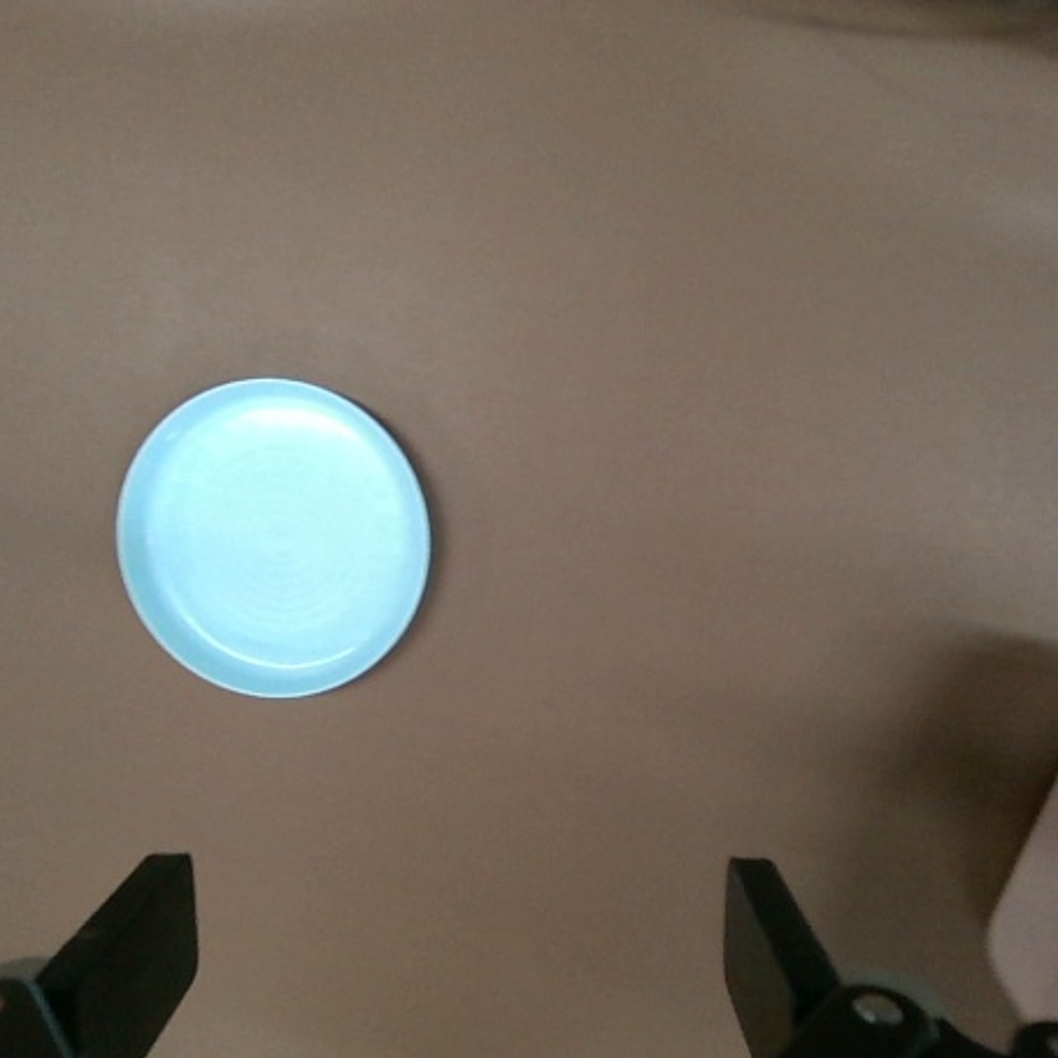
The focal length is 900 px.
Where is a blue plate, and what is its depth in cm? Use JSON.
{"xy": [275, 538], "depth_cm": 53.1}
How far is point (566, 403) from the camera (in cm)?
51.3
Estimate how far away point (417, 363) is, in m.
0.518
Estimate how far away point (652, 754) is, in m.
0.533
